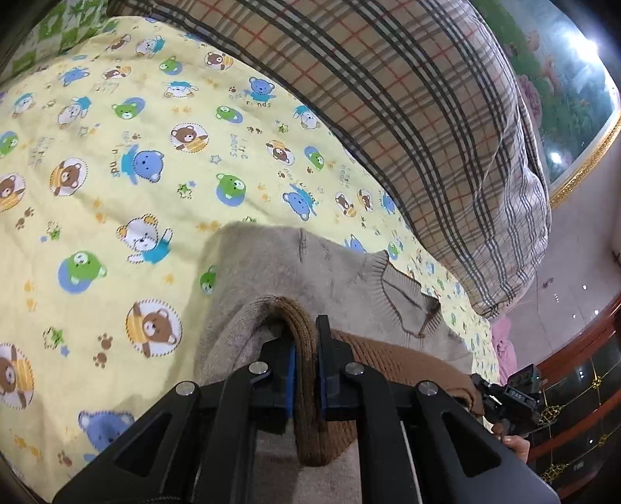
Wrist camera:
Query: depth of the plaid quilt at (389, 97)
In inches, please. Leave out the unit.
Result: 9.6
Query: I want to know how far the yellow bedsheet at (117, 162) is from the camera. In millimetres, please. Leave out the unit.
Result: 118
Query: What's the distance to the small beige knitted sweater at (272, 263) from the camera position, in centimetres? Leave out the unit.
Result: 15.9
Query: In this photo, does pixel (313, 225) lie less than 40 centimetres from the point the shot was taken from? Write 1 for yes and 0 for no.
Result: 1
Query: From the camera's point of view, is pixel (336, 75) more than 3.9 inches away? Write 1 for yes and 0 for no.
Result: 1
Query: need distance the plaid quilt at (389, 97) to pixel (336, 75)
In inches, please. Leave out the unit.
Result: 2.9
